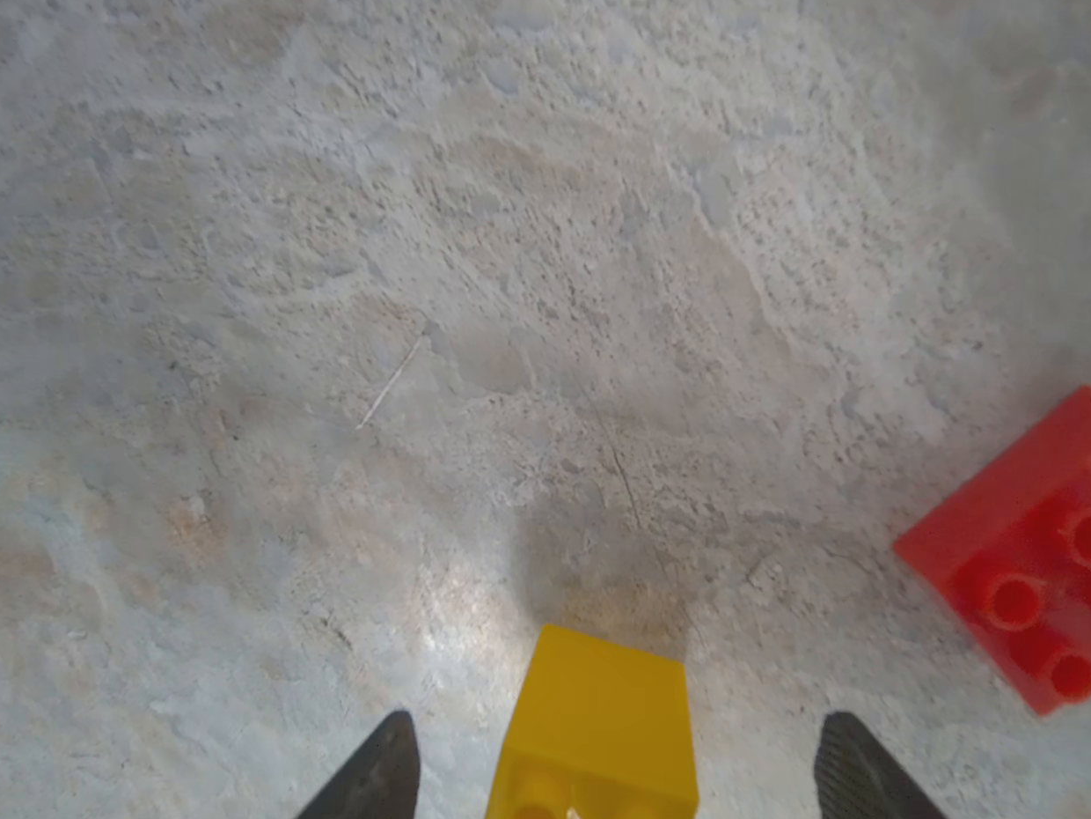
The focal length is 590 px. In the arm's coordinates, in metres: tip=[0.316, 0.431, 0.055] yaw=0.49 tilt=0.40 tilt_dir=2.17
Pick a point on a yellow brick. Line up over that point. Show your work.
Yellow brick: pixel (595, 785)
Going straight down, the gripper lands at: (630, 689)
Error right in the image ≈ -0.005 m
Error up in the image ≈ -0.005 m
Image right, in the arm's axes = (cos(yaw), sin(yaw)) = (cos(0.49), sin(0.49)) = (0.882, 0.471)
Image up, in the arm's axes = (-sin(yaw), cos(yaw)) = (-0.471, 0.882)
Move = error right × image right + error up × image up = -0.005 × (0.882, 0.471) + (-0.005) × (-0.471, 0.882) = (-0.002, -0.007) m
Goal = tip + move = (0.316, 0.431) + (-0.002, -0.007) = (0.314, 0.424) m
Distance to move = √((-0.002)² + (-0.007)²) = 0.007 m
Lined up before the move (within 0.02 m)? 0.007 < 0.02, so yes
